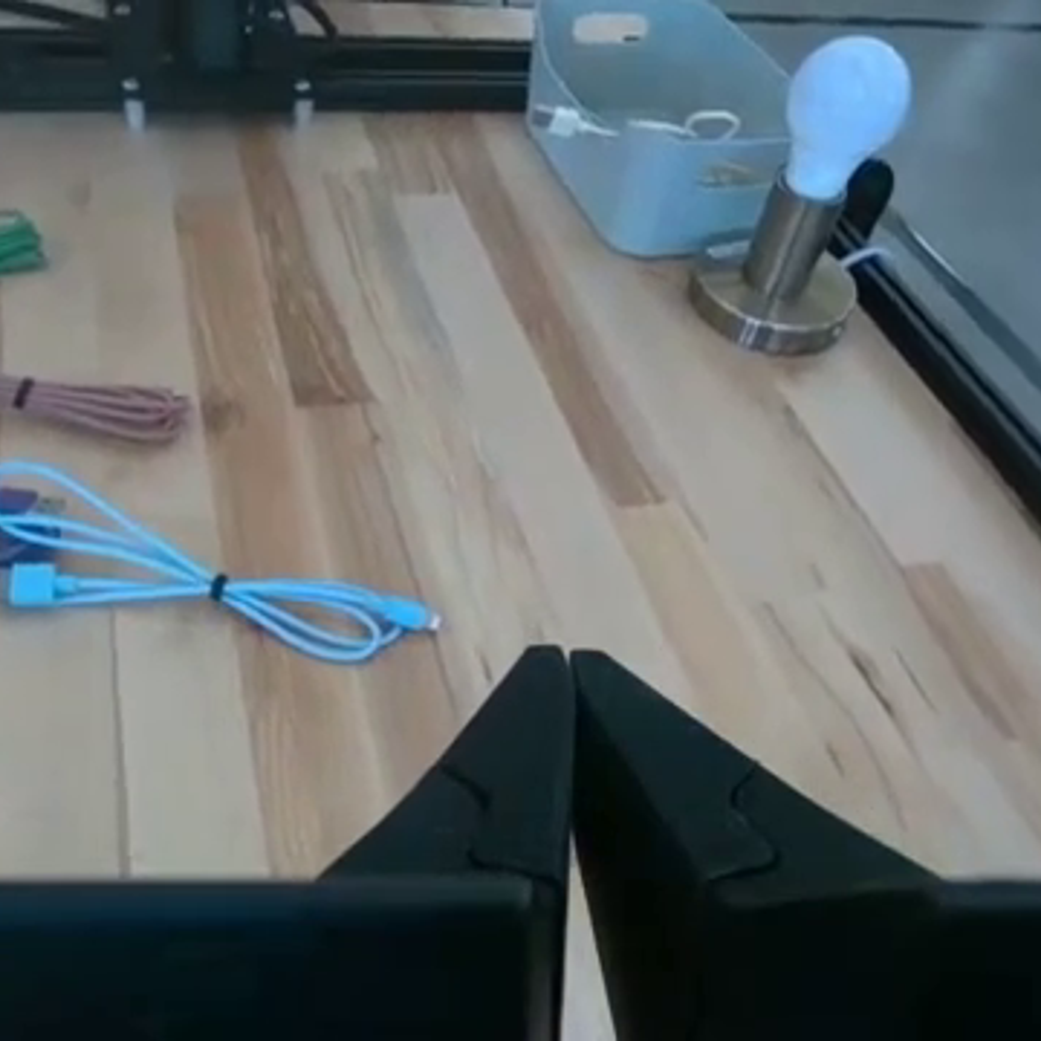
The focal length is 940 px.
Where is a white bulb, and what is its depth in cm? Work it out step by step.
Pixel: (854, 88)
Edge pixels: (787, 117), (903, 117)
Span in pixels = 903 - 787 = 116 px
True span ≈ 5.5 cm
Distance from the camera = focal length · true span / span in pixels = 940 · 5.5 / 116 = 44.6 cm
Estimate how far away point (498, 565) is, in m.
0.411
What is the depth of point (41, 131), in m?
0.579
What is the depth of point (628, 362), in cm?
51.6
